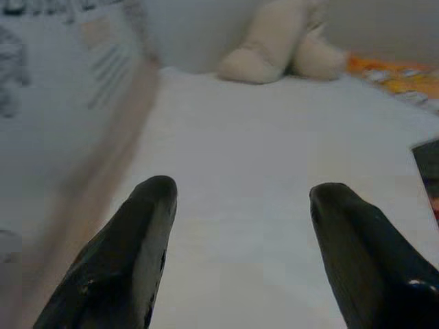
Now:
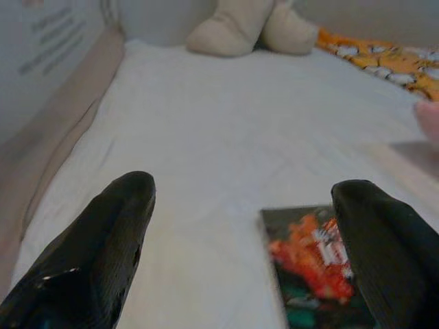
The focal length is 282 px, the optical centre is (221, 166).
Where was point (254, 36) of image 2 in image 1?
[283, 63]
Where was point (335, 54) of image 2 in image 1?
[365, 79]
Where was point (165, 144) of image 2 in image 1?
[206, 173]
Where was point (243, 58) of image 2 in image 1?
[272, 84]
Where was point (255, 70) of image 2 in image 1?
[285, 97]
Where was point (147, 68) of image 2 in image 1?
[182, 96]
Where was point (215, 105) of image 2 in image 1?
[250, 133]
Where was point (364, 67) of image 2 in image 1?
[397, 92]
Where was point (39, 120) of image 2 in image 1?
[94, 152]
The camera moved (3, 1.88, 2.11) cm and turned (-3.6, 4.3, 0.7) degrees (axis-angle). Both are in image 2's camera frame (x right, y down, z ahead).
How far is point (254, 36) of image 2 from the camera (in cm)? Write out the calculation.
Same point in image 1: (283, 63)
Lens distortion: small
With the camera's turn undone = (283, 63) rotated by (3.6, -4.3, -0.7) degrees = (261, 43)
Shift in x = 261 - 254 = 7 px, too small to triangulate
Estimated depth ≈ 101.9 cm
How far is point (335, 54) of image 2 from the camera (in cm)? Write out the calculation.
Same point in image 1: (365, 79)
Lens distortion: small
With the camera's turn undone = (365, 79) rotated by (3.6, -4.3, -0.7) degrees = (341, 61)
Shift in y = 61 - 54 = 7 px, too small to triangulate
Estimated depth ≈ 109.1 cm
